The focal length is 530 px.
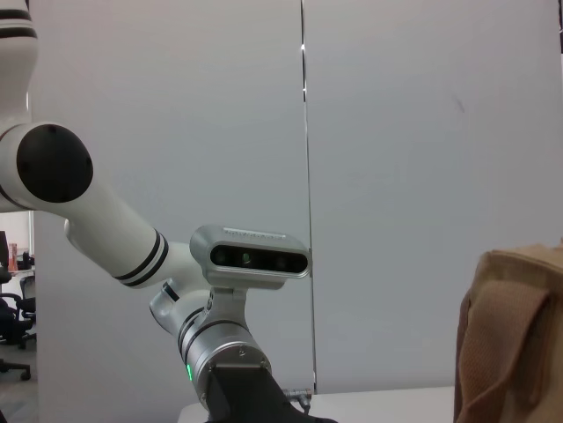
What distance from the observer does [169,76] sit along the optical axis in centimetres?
79.8

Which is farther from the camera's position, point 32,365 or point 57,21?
point 32,365

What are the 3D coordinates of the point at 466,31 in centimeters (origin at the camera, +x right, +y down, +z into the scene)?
(27.6, -27.9, 82.8)

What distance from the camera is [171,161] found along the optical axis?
2.616 ft

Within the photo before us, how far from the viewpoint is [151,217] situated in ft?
2.605

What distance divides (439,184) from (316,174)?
19.1cm

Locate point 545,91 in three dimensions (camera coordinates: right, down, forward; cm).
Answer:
(40.1, -18.9, 83.6)

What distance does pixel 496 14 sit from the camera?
2.726 feet

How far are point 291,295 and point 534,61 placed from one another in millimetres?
522

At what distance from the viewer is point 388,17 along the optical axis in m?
0.820

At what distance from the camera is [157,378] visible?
79.2 centimetres

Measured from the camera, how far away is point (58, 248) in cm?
78.4

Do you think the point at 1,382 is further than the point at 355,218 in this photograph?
Yes

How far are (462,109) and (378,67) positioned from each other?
0.475ft

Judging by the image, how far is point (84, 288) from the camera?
786 millimetres

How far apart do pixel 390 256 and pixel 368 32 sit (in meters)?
0.345

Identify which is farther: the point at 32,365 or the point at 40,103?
the point at 32,365

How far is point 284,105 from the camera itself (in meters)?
0.810

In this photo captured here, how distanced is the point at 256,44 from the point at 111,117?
24.2 centimetres

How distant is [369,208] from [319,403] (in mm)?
292

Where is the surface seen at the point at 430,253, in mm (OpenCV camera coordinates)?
(220, 62, 821)
